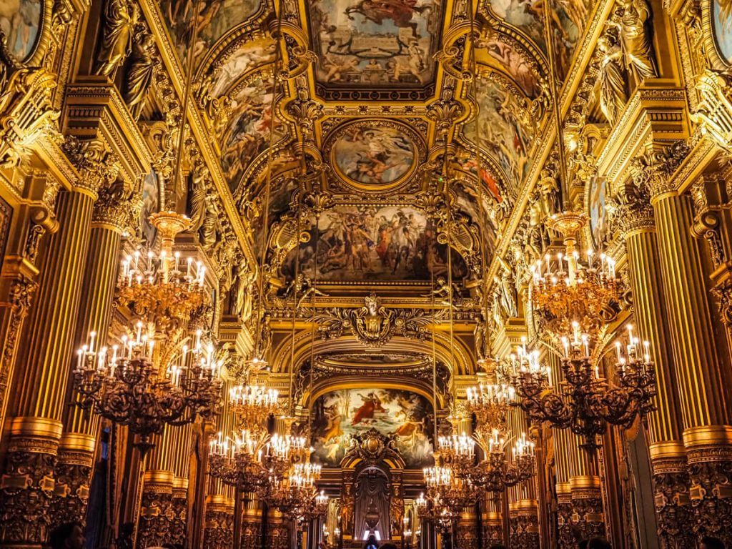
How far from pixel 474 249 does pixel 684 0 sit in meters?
14.0

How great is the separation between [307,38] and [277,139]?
3.76 m

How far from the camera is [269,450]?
45.1 feet

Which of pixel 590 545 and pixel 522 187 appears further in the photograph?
pixel 522 187

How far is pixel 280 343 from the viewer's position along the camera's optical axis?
22.4 m

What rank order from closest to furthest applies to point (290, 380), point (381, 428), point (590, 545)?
point (590, 545) < point (290, 380) < point (381, 428)

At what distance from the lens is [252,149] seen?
17344mm

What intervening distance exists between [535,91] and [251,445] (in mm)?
8655

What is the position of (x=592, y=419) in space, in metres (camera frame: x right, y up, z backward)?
(2.03, -1.30, -6.45)

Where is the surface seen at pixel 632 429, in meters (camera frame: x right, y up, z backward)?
(3.71, -2.15, -10.00)

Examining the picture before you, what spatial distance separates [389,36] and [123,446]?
31.7 ft

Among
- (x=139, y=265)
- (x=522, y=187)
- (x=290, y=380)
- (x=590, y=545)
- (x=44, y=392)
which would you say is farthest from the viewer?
(x=290, y=380)

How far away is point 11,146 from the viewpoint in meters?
6.91

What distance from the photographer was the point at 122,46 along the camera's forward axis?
9.18m

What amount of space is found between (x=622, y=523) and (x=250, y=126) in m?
11.3

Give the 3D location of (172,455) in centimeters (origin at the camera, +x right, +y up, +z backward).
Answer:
(-336, -315, -1248)

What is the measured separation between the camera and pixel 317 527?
3000cm

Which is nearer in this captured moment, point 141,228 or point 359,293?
point 141,228

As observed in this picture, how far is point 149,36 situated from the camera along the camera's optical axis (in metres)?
10.4

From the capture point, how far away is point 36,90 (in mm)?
7094

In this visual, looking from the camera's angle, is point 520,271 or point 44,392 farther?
point 520,271

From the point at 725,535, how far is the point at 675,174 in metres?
3.86

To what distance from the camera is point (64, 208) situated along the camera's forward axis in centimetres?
818
